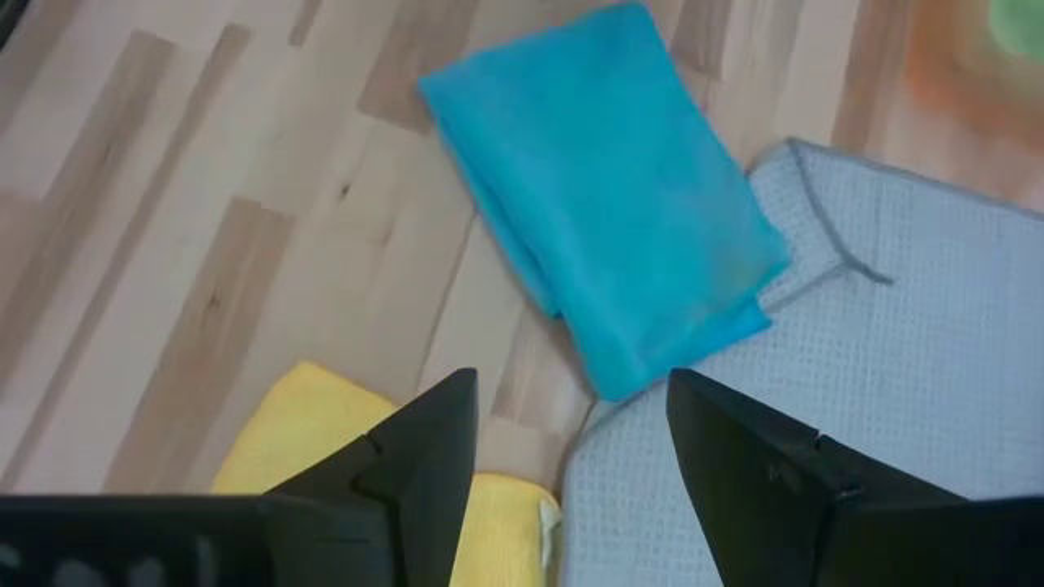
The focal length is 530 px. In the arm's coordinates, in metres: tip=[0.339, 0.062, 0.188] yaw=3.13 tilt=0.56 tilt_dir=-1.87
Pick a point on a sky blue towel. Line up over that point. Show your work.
Sky blue towel: pixel (643, 245)
Where the gripper would land: (481, 388)
Gap right in the picture ≈ 0.098 m
Gap up in the picture ≈ 0.087 m
Picture right, in the arm's axes = (cos(yaw), sin(yaw)) = (cos(3.13), sin(3.13)) = (-1.000, 0.012)
Picture up, in the arm's axes = (-sin(yaw), cos(yaw)) = (-0.012, -1.000)
Move = gap right * picture right + gap up * picture up = 0.098 * (-1.000, 0.012) + 0.087 * (-0.012, -1.000) = (-0.099, -0.086) m
Goal = tip + move = (0.339, 0.062) + (-0.099, -0.086) = (0.240, -0.024) m
Length of the move = sqrt((-0.099)^2 + (-0.086)^2) = 0.131 m
Lined up before the move (within 0.02 m)? 0.131 >= 0.02, so no
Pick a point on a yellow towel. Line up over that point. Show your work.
Yellow towel: pixel (317, 410)
Where the gripper would land: (481, 388)
Gap right in the picture ≈ -0.088 m
Gap up in the picture ≈ -0.012 m
Picture right, in the arm's axes = (cos(yaw), sin(yaw)) = (cos(3.13), sin(3.13)) = (-1.000, 0.012)
Picture up, in the arm's axes = (-sin(yaw), cos(yaw)) = (-0.012, -1.000)
Move = gap right * picture right + gap up * picture up = -0.088 * (-1.000, 0.012) + (-0.012) * (-0.012, -1.000) = (0.088, 0.011) m
Goal = tip + move = (0.339, 0.062) + (0.088, 0.011) = (0.427, 0.073) m
Length of the move = sqrt(0.088^2 + 0.011^2) = 0.089 m
Lined up before the move (within 0.02 m)? 0.089 >= 0.02, so no
